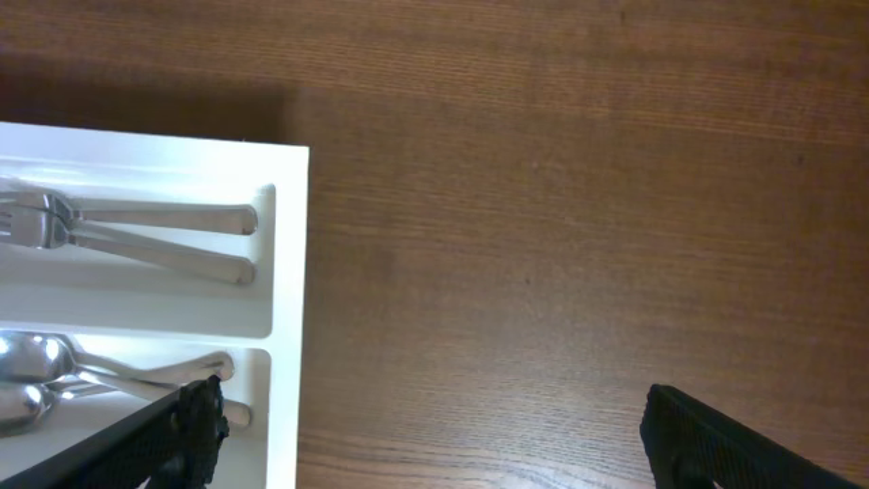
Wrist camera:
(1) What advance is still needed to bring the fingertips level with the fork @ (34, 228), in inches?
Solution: 8 in
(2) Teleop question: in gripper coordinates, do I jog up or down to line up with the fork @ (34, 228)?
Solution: Down
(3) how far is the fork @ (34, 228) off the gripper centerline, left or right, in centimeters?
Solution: Left 27 cm
